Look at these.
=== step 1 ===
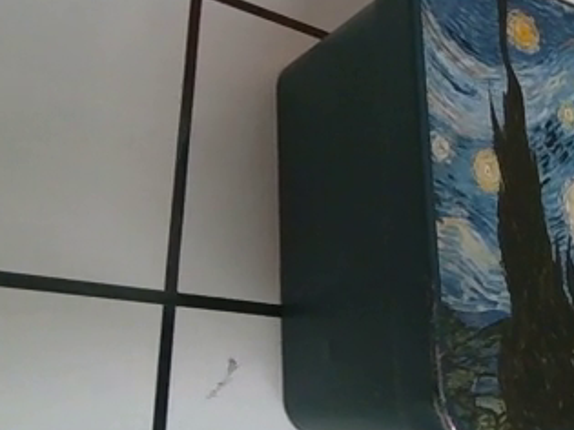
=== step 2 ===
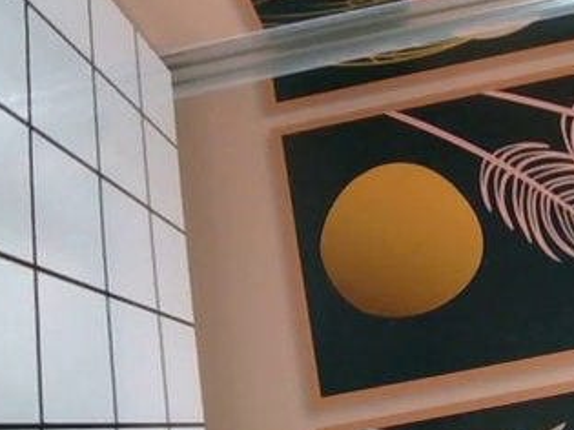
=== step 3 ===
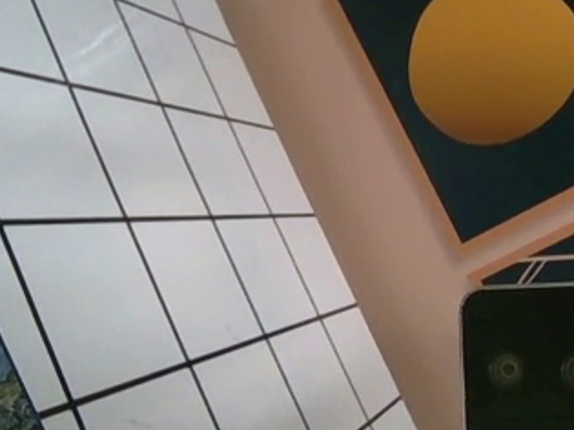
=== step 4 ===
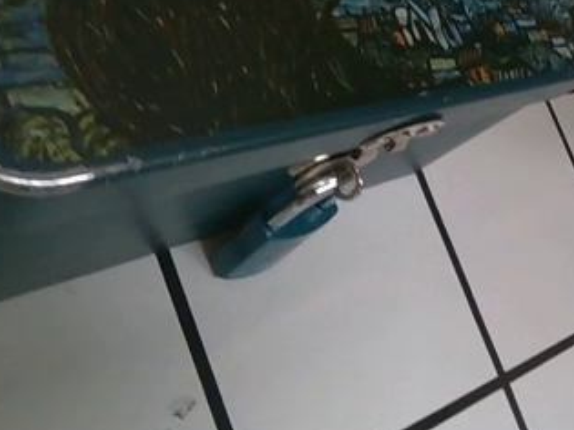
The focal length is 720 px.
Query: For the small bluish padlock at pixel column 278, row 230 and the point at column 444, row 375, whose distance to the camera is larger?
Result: The more distant is the point at column 444, row 375.
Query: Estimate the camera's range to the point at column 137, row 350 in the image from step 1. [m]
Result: Around 0.201 m.
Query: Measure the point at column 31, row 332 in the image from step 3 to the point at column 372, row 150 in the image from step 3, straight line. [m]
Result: Approximately 0.476 m.
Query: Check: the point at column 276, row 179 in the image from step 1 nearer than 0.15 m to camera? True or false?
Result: false
